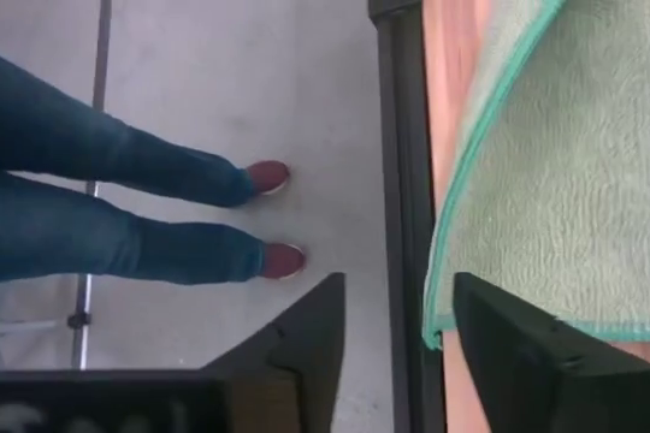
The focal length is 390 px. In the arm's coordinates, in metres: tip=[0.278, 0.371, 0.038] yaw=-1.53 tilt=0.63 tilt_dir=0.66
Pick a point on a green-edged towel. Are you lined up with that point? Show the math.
Green-edged towel: pixel (592, 218)
Going straight down, the gripper lands at: (437, 281)
Error right in the picture ≈ 0.055 m
Error up in the picture ≈ 0.023 m
Picture right, in the arm's axes = (cos(yaw), sin(yaw)) = (cos(-1.53), sin(-1.53)) = (0.041, -0.999)
Picture up, in the arm's axes = (-sin(yaw), cos(yaw)) = (0.999, 0.041)
Move = error right × picture right + error up × picture up = 0.055 × (0.041, -0.999) + 0.023 × (0.999, 0.041) = (0.025, -0.054) m
Goal = tip + move = (0.278, 0.371) + (0.025, -0.054) = (0.303, 0.317) m
Distance to move = √(0.025² + (-0.054)²) = 0.060 m
Lined up (within 0.02 m)? 0.060 ≥ 0.02, so no
